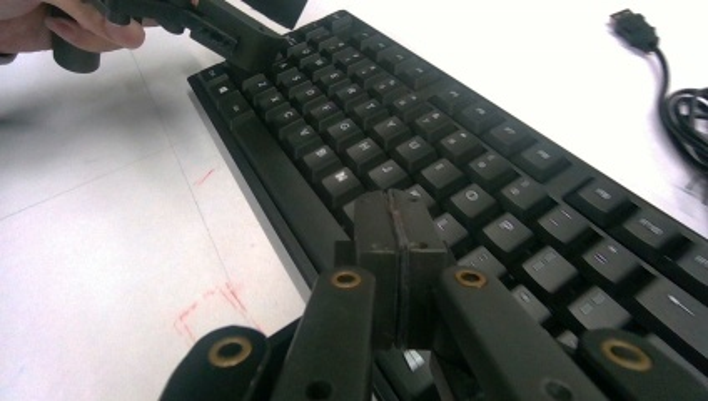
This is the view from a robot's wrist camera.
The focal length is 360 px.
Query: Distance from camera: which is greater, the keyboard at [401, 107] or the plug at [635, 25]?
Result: The plug is more distant.
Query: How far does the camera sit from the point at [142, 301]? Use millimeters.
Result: Estimated at 158 mm.
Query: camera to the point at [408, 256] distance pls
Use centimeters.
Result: Roughly 7.6 cm.
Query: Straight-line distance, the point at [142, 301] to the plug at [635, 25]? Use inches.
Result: Somewhere around 13.1 in.
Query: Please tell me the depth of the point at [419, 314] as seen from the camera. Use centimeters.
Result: 7.8 cm or so.
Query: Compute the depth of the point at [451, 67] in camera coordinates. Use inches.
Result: The camera is 9.6 in from the point at [451, 67].
